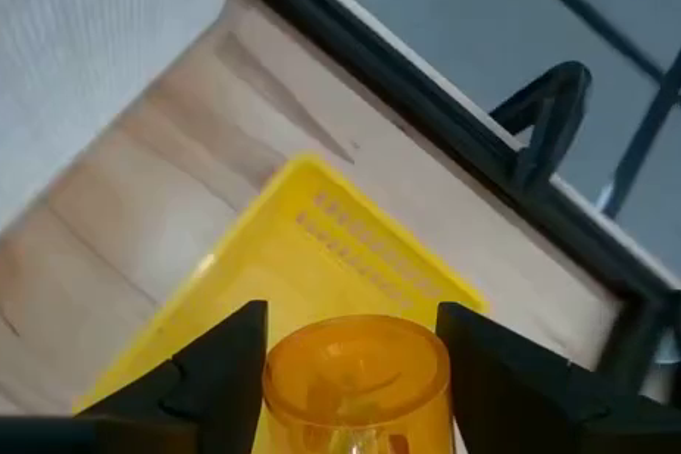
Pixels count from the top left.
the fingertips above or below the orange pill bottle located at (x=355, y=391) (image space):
above
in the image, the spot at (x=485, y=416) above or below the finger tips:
below
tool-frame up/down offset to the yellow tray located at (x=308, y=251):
4.0 centimeters down
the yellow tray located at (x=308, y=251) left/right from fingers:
1.1 centimeters left
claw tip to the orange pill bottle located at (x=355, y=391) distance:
2.4 centimeters
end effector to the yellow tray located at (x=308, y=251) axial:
14.2 centimeters
